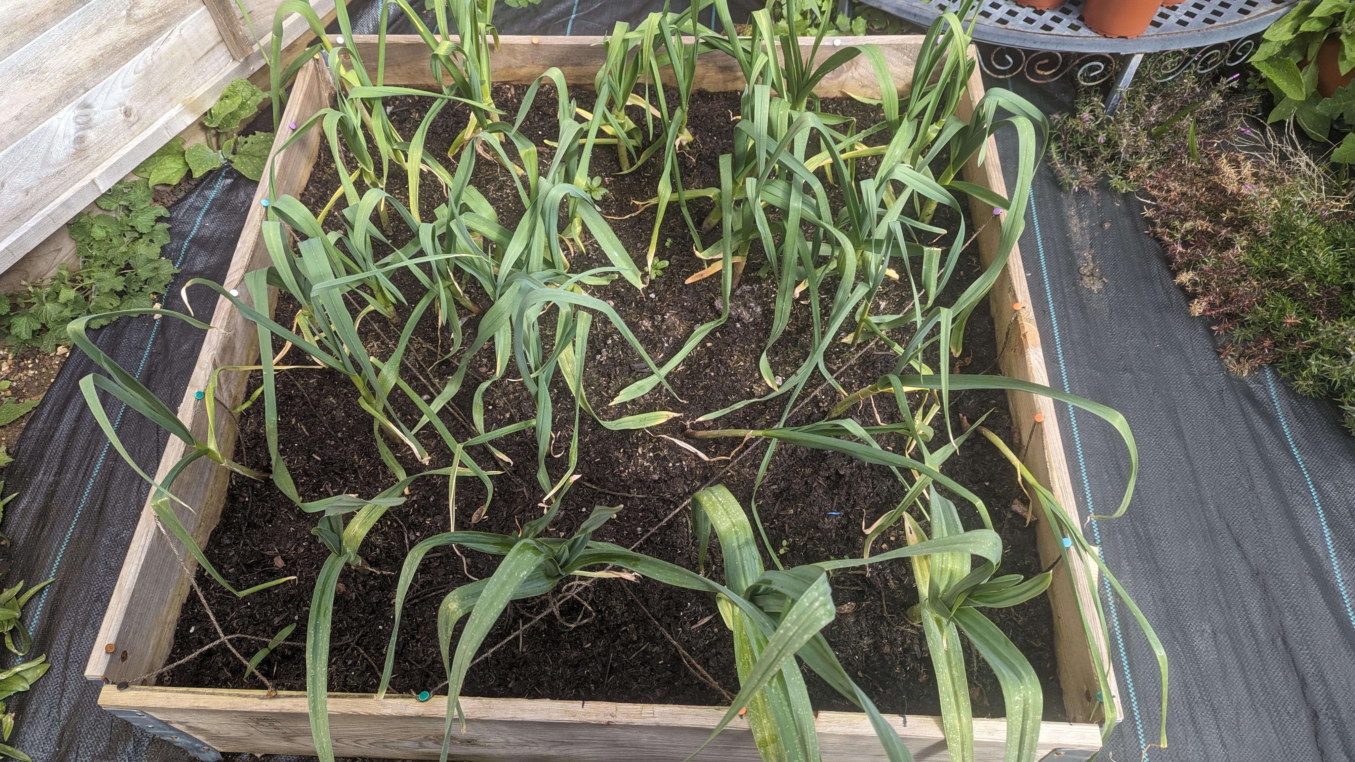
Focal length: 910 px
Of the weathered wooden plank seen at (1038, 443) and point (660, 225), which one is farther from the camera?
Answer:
Point (660, 225).
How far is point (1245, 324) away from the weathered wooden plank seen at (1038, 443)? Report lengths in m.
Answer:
Around 0.65 m.
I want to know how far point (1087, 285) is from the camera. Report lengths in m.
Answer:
Around 1.57 m.
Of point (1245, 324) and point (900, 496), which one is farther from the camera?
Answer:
Point (1245, 324).
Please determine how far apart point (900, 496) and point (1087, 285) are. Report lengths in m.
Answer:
Around 0.67 m.
